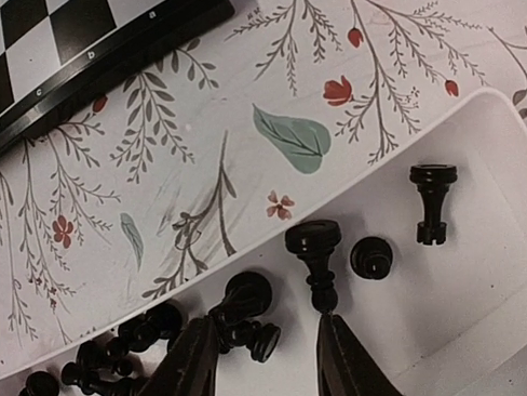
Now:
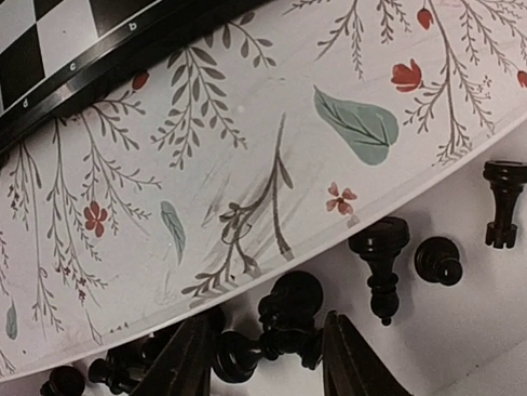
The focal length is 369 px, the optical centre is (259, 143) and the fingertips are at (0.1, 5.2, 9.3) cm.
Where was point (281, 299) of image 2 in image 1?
[231, 297]
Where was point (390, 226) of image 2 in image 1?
[322, 227]
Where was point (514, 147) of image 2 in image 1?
[442, 151]
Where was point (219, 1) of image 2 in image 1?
[167, 30]
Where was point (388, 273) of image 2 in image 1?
[324, 270]
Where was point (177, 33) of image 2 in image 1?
[131, 60]
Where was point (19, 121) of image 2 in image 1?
out of view
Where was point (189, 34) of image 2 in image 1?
[142, 60]
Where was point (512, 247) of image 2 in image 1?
[442, 243]
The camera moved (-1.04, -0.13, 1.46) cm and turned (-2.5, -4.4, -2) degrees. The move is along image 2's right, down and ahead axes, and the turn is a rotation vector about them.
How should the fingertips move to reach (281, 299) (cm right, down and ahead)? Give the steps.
Same point in image 1: (231, 297)
Lens distortion: too large to triangulate
Depth ~ 11.1 cm
Right of the camera ~ 0.7 cm
Down from the camera ~ 5.0 cm
From the fingertips = (right, down, depth) - fingertips = (0.7, 5.0, 11.1) - (0.1, 5.2, 9.3) = (0.6, -0.2, 1.8) cm
If I closed now, would that point be between the fingertips? no
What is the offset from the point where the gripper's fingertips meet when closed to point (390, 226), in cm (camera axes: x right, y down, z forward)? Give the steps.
Same point in image 1: (322, 227)
Lens distortion: too large to triangulate
Depth ~ 10.6 cm
Right of the camera ~ 4.0 cm
Down from the camera ~ 2.5 cm
From the fingertips = (right, down, depth) - fingertips = (4.0, 2.5, 10.6) - (0.1, 5.2, 9.3) = (3.9, -2.7, 1.3) cm
If I closed now, would that point be between the fingertips? no
